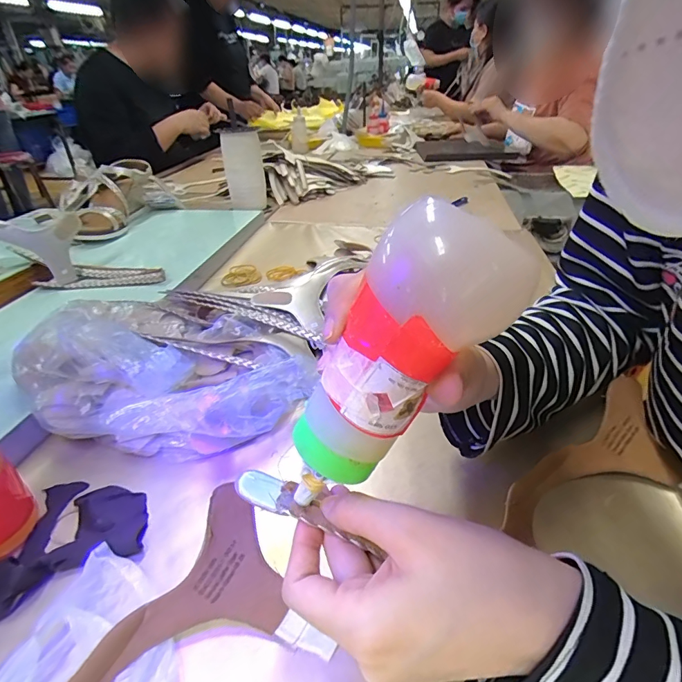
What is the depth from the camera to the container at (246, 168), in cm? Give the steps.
Edges: (237, 128), (249, 210)
Real span across the view ≈ 17.9 cm
Span in the image = sqrt((249 - 237)^2 + (210 - 128)^2) = 83 px
Focal length ≈ 410 px
Distance from the camera = focal length * real span / span in the image = 410 * 17.9 / 83 = 88.4 cm
